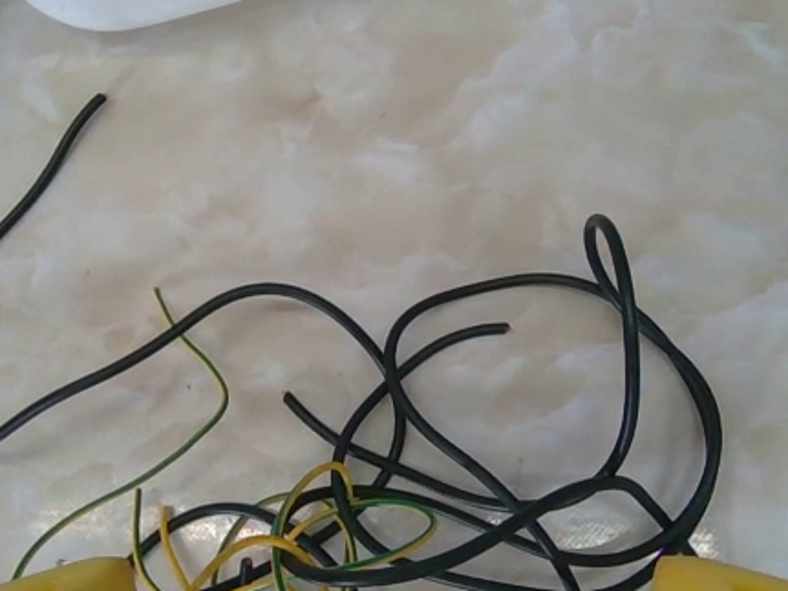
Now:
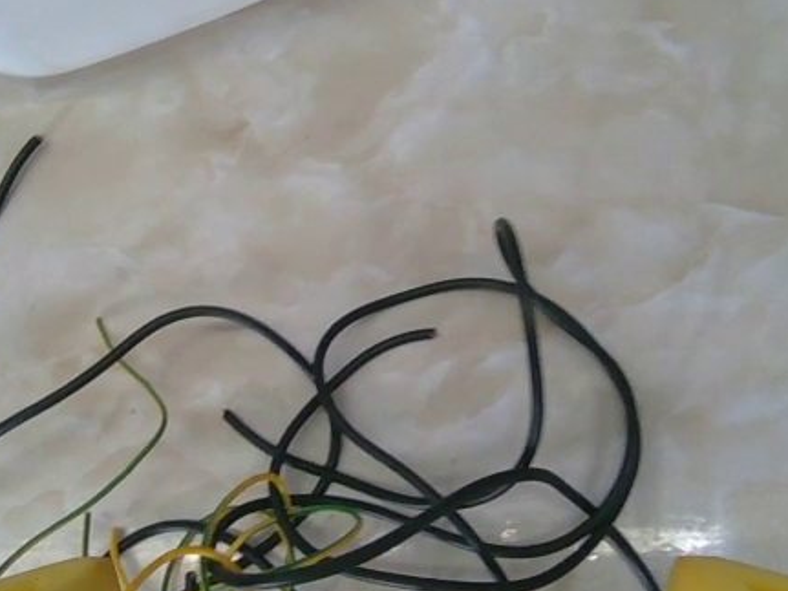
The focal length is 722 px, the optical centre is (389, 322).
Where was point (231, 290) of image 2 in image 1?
[296, 267]
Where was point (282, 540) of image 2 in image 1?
[341, 531]
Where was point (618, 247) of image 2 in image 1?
[701, 253]
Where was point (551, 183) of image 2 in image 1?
[634, 182]
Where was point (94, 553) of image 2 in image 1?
[142, 534]
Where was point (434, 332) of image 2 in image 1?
[507, 326]
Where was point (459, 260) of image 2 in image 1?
[537, 254]
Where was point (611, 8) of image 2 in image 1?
[705, 4]
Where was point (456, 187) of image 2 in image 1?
[536, 178]
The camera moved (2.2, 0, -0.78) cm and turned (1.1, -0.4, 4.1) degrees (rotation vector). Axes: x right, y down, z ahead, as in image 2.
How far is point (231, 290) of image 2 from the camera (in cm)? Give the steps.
In image 1: (296, 267)
Lens distortion: small
With the camera's turn undone = (296, 267) rotated by (-1.1, 0.4, -4.1) degrees = (298, 288)
Parallax in x = 298 − 231 = 67 px
Pixels from centre = 298 − 389 = -91 px
Depth = (focal length × move right − pixels from centre × move ahead) ÷ parallax = (722 × 2.2 − (-91) × (-0.78)) ÷ 67 = (1588.4 − 70.98) ÷ 67 = 1517.42 ÷ 67 = 22.6 cm
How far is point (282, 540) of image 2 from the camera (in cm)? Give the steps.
In image 1: (341, 531)
Lens distortion: small
With the camera's turn undone = (341, 531) rotated by (-1.1, 0.4, -4.1) degrees = (361, 549)
Parallax in x = 361 − 282 = 79 px
Pixels from centre = 361 − 389 = -28 px
Depth = (focal length × move right − pixels from centre × move ahead) ÷ parallax = (722 × 2.2 − (-28) × (-0.78)) ÷ 79 = (1588.4 − 21.84) ÷ 79 = 1566.56 ÷ 79 = 19.8 cm
